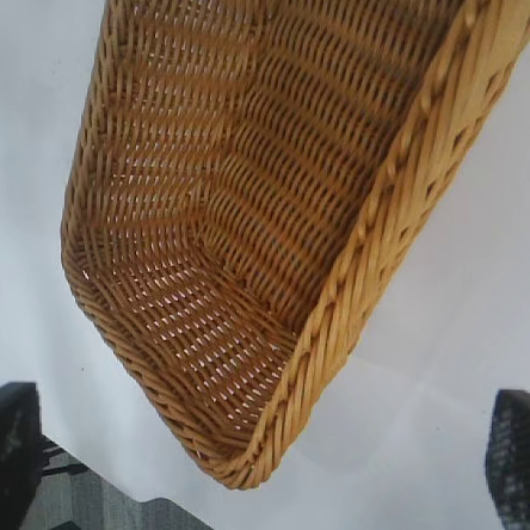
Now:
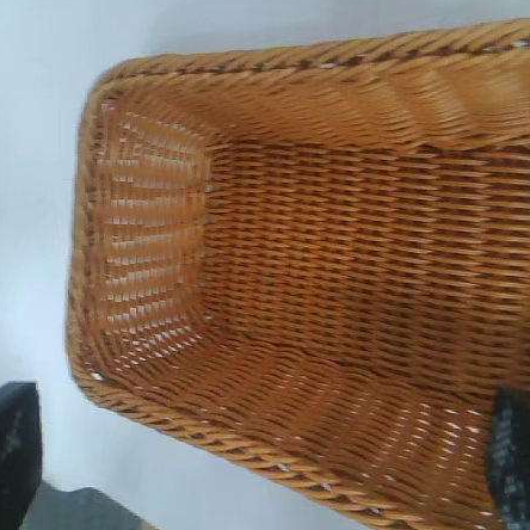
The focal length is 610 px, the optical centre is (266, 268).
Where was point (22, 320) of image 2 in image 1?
[81, 329]
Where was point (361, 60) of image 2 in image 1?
out of view
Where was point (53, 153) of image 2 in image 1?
hidden
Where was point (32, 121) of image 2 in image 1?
[66, 123]
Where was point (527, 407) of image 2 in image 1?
on the gripper
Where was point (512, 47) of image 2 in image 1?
out of view
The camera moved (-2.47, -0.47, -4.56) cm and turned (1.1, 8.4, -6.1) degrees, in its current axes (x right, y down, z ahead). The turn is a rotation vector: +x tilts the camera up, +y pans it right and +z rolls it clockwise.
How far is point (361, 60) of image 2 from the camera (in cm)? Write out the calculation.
Match in image 1: out of view, so can't triangulate
Depth by eye ~ 23.5 cm
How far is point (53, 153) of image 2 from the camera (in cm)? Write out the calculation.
Match in image 1: hidden, so can't triangulate
Depth by eye ~ 50.8 cm
